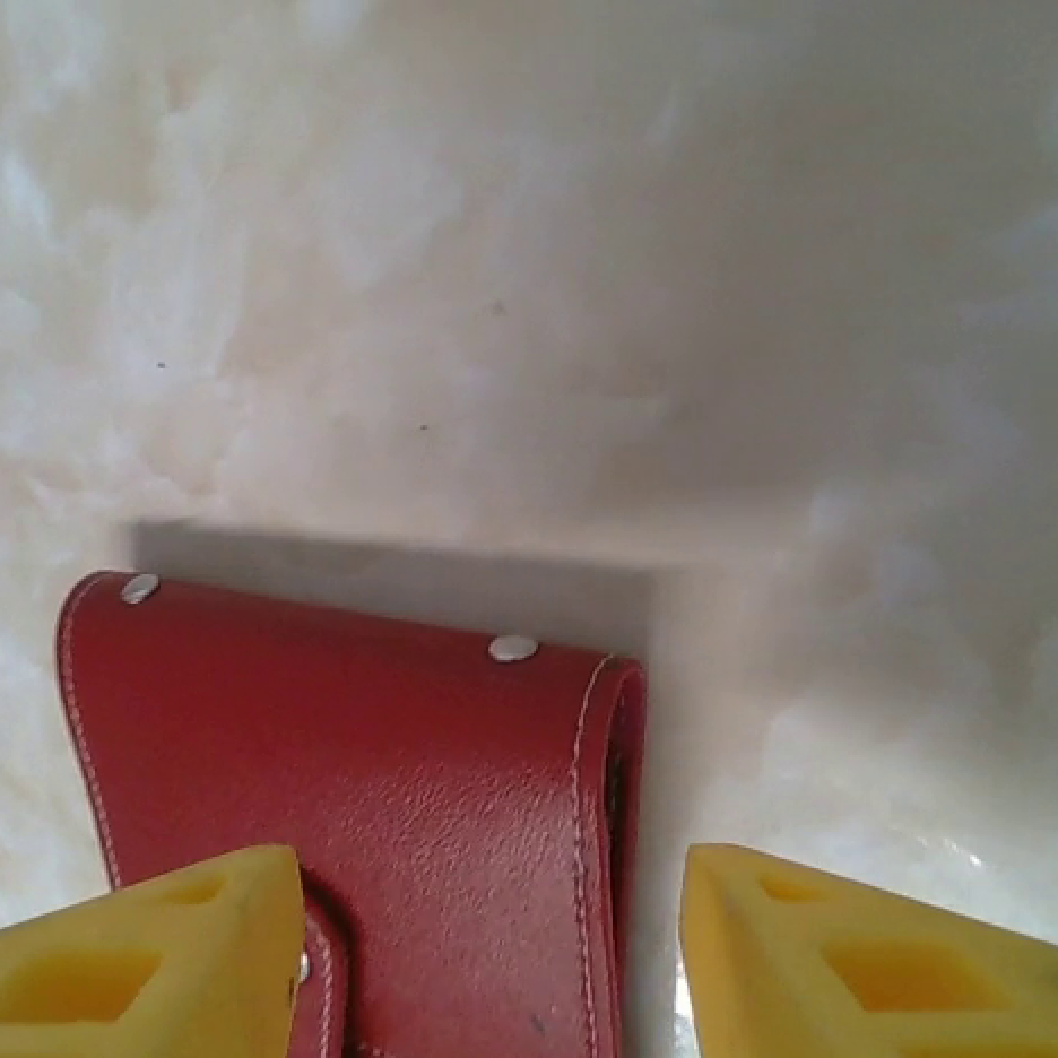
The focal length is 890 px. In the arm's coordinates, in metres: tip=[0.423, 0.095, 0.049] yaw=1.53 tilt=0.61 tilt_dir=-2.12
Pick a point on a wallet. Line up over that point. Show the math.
Wallet: pixel (448, 774)
Going straight down, the gripper lands at: (575, 813)
Offset right in the picture ≈ -0.019 m
Offset up in the picture ≈ 0.001 m
Picture right, in the arm's axes = (cos(yaw), sin(yaw)) = (cos(1.53), sin(1.53)) = (0.041, 0.999)
Picture up, in the arm's axes = (-sin(yaw), cos(yaw)) = (-0.999, 0.041)
Move = offset right × picture right + offset up × picture up = -0.019 × (0.041, 0.999) + 0.001 × (-0.999, 0.041) = (-0.002, -0.019) m
New position = tip + move = (0.423, 0.095) + (-0.002, -0.019) = (0.421, 0.076) m
Length of the move = √((-0.002)² + (-0.019)²) = 0.019 m
Lined up before the move (within 0.02 m)? 0.019 < 0.02, so yes
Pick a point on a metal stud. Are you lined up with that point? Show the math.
Metal stud: pixel (141, 586)
Going straight down, the gripper lands at: (575, 813)
Offset right in the picture ≈ -0.086 m
Offset up in the picture ≈ 0.019 m
Picture right, in the arm's axes = (cos(yaw), sin(yaw)) = (cos(1.53), sin(1.53)) = (0.041, 0.999)
Picture up, in the arm's axes = (-sin(yaw), cos(yaw)) = (-0.999, 0.041)
Move = offset right × picture right + offset up × picture up = -0.086 × (0.041, 0.999) + 0.019 × (-0.999, 0.041) = (-0.023, -0.085) m
New position = tip + move = (0.423, 0.095) + (-0.023, -0.085) = (0.400, 0.010) m
Length of the move = √((-0.023)² + (-0.085)²) = 0.088 m
Lined up (within 0.02 m)? 0.088 ≥ 0.02, so no
